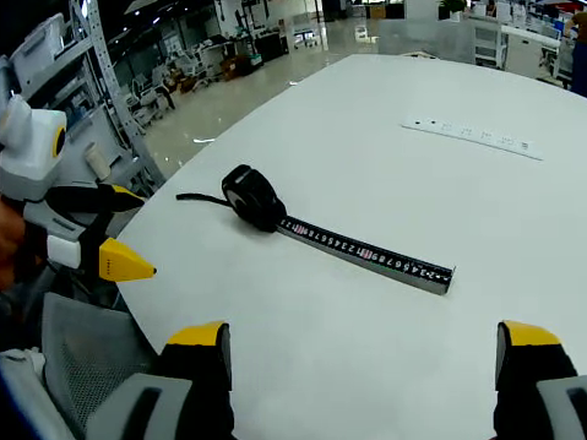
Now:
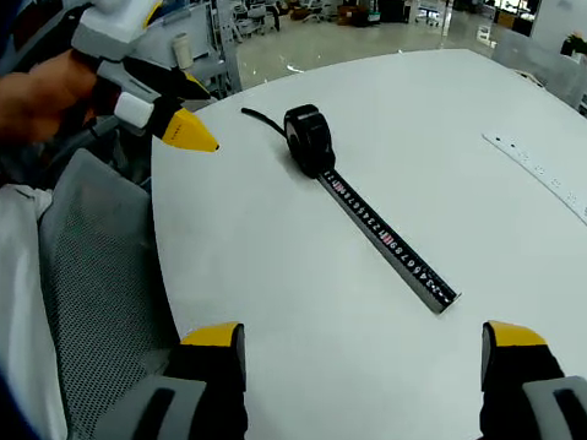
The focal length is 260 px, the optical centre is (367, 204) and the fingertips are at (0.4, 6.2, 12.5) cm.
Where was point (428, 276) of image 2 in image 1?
[419, 267]
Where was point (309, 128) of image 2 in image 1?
[249, 187]
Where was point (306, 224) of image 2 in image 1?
[287, 275]
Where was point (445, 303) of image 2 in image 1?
[446, 281]
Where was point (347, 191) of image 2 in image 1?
[309, 230]
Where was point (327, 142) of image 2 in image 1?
[272, 194]
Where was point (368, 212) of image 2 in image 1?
[338, 239]
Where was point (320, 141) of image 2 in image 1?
[265, 196]
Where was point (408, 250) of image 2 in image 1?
[391, 254]
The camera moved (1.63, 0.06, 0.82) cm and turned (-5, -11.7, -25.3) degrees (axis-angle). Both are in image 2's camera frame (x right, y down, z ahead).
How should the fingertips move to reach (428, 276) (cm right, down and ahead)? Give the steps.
Match in image 1: (419, 267)
Lens distortion: too large to triangulate
Depth by eye ~ 25.8 cm
Right of the camera ~ 6.3 cm
Down from the camera ~ 7.4 cm
From the fingertips = (right, down, depth) - fingertips = (6.3, 7.4, 25.8) - (0.4, 6.2, 12.5) = (5.9, 1.2, 13.3) cm
If I closed now, would that point be between the fingertips? no
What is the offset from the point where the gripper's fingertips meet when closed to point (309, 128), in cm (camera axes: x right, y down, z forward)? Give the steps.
Match in image 1: (249, 187)
Lens distortion: too large to triangulate
Depth by eye ~ 31.1 cm
Right of the camera ~ -7.3 cm
Down from the camera ~ -9.7 cm
From the fingertips = (right, down, depth) - fingertips = (-7.3, -9.7, 31.1) - (0.4, 6.2, 12.5) = (-7.7, -15.9, 18.6) cm
If I closed now, would that point be between the fingertips? no
